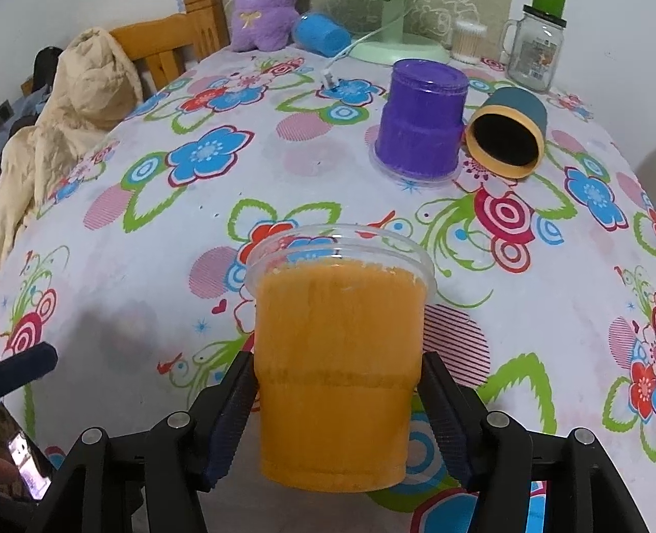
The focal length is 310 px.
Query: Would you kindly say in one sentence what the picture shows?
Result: The picture shows a black gripper at a clear cup with orange contents, on a table with a flowered cloth and several other cups.
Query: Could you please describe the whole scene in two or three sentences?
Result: A black two-fingered gripper reaches toward a clear plastic cup with orange contents on a table covered by a colourful floral cloth. Farther back are an upside-down purple cup, two cups on their sides, a clear jar with a handle and a purple stuffed toy. A wooden chair with a beige cloth draped over it stands at the upper left.
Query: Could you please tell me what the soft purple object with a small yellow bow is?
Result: A stuffed toy
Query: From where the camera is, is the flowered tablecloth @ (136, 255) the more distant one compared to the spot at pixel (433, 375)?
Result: Yes.
